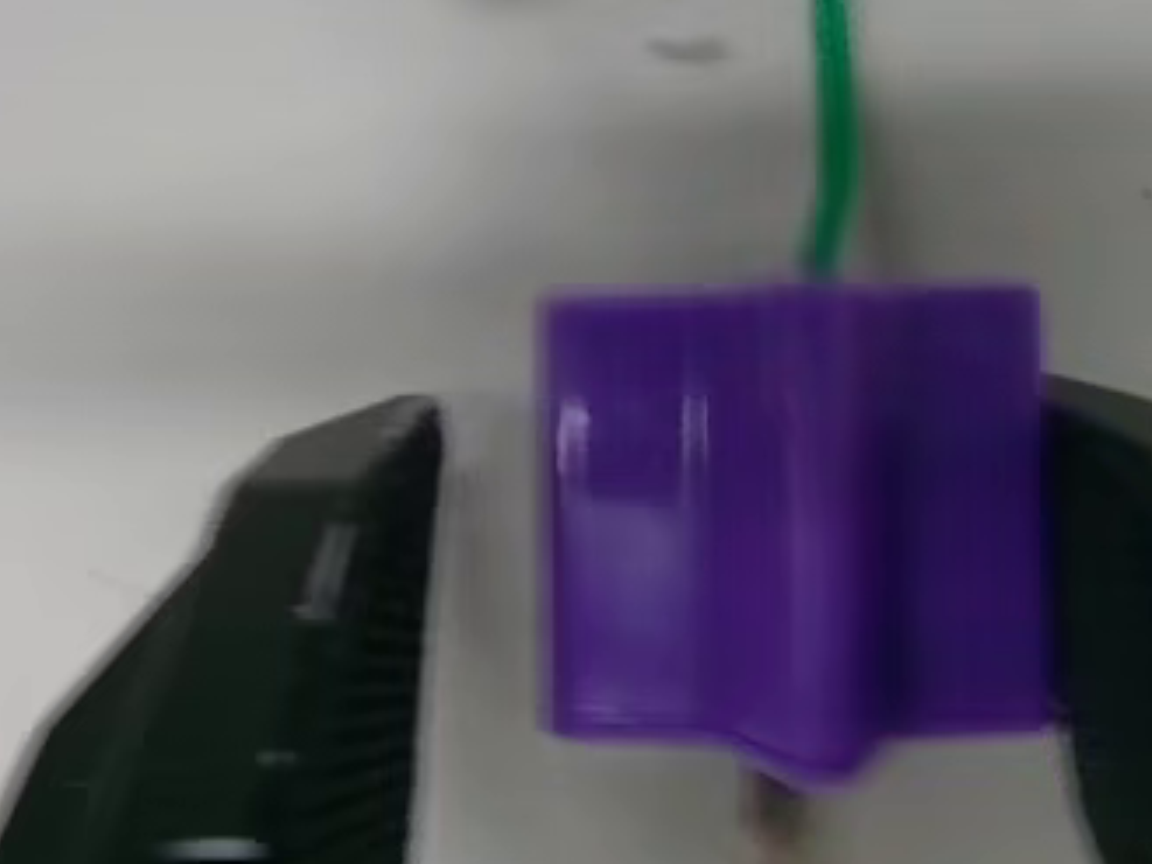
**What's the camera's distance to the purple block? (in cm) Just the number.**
8.6

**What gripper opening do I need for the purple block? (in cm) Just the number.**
3.2

